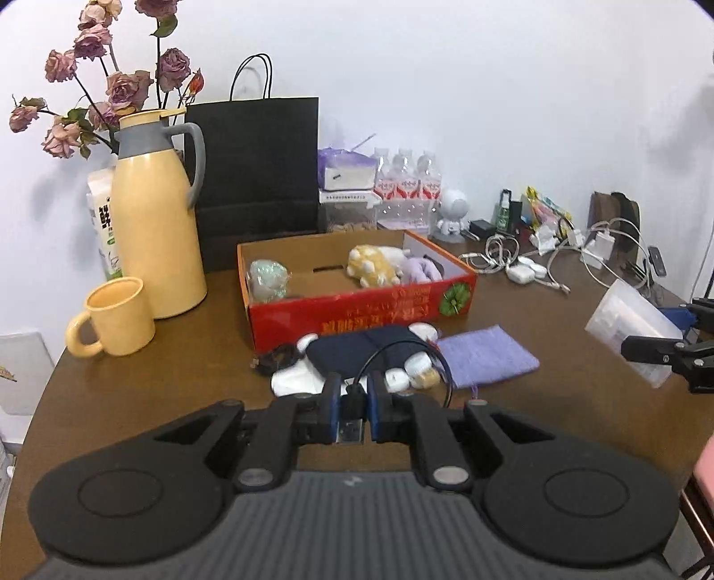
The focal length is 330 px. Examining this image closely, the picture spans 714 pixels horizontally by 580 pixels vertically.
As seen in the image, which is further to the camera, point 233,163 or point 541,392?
point 233,163

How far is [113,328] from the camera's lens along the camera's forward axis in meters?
0.342

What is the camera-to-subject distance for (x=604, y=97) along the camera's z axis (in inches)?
30.92

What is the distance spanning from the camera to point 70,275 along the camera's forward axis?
1.915ft

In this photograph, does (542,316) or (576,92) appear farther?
(576,92)

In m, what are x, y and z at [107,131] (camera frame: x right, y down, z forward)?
(-0.436, -0.291, 0.409)

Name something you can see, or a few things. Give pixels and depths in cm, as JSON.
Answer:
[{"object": "black paper bag", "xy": [254, 178], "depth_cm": 55.6}, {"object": "brown bench", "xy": [178, 357], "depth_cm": 37.5}, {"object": "tall yellow jug", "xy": [153, 214], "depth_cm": 38.0}, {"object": "yellow mug", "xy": [116, 316], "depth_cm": 34.0}]

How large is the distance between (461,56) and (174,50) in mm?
645

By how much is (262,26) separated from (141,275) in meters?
0.537

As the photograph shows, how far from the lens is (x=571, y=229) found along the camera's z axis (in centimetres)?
85.1

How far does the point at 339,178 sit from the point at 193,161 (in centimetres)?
26.5

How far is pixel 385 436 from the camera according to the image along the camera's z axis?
97mm

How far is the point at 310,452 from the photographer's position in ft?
0.904

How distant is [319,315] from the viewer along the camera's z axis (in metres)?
0.391

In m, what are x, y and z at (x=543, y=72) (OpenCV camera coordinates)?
(0.560, -0.664, 0.698)

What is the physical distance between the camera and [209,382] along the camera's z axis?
1.130ft

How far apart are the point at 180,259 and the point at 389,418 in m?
0.436

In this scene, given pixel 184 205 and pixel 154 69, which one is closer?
pixel 184 205
